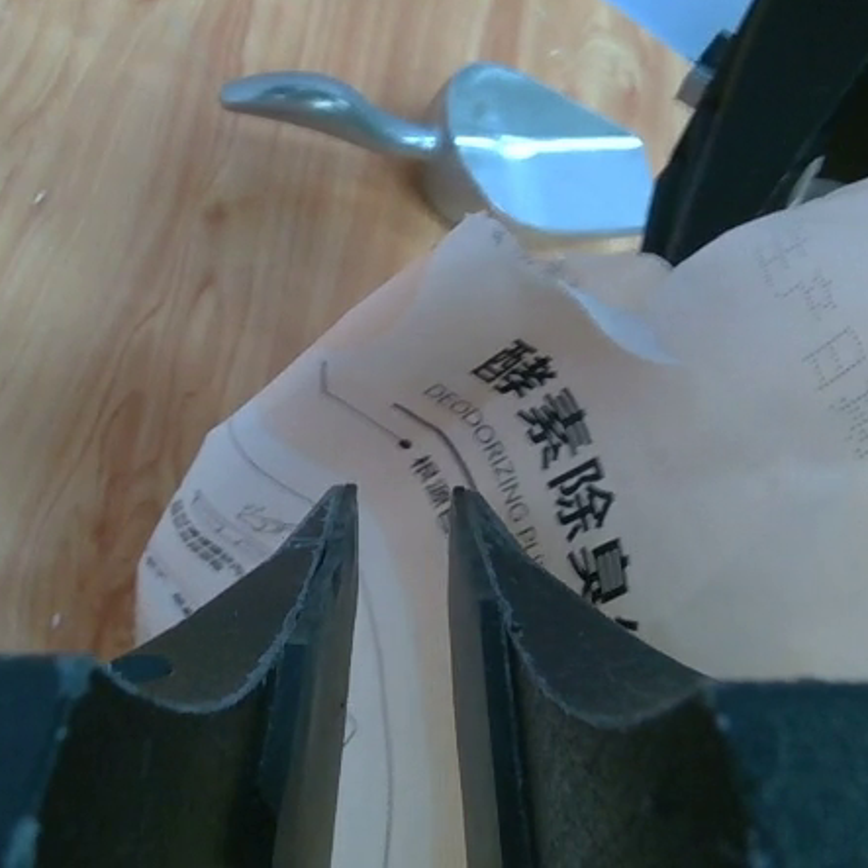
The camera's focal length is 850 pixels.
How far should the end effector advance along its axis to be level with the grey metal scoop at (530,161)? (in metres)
About 0.252 m.
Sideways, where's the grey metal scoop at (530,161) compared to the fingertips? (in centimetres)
Right 5.6 cm.
